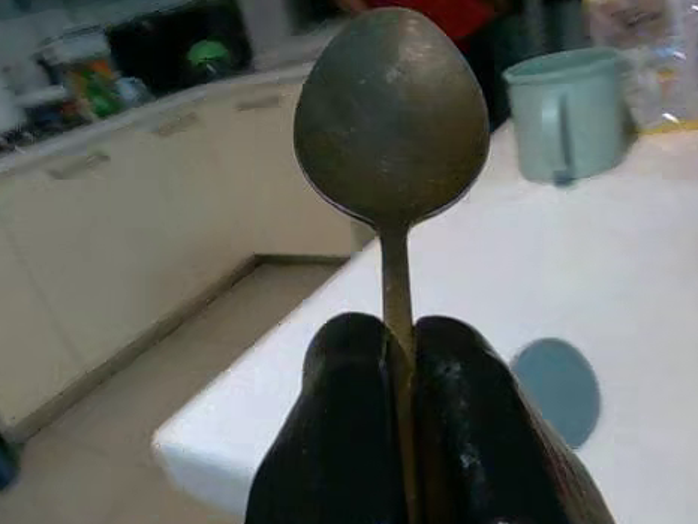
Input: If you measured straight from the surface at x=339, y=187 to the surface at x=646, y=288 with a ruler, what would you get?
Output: about 21.0 centimetres
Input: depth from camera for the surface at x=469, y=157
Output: about 12.6 centimetres
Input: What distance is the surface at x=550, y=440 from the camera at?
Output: about 6.8 centimetres
